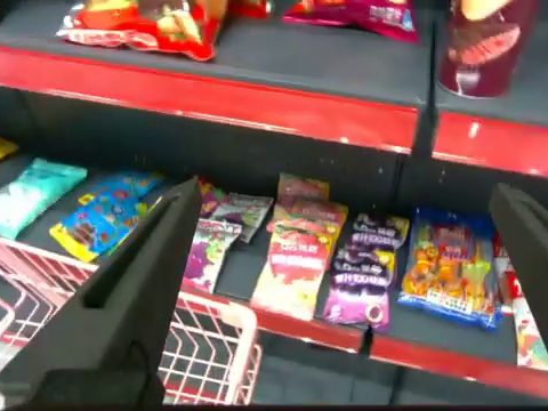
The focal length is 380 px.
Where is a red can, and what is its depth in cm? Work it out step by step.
Location: (492, 23)
Edge pixels: (448, 38), (520, 51)
Size in the image = √((520 - 448)² + (51 - 38)²) = 73 px
Physical size ≈ 6.5 cm
Depth = focal length × physical size / size in the image = 380 × 6.5 / 73 = 33.8 cm
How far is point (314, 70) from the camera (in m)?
0.400
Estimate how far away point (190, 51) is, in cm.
42.7
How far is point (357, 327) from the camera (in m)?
0.615
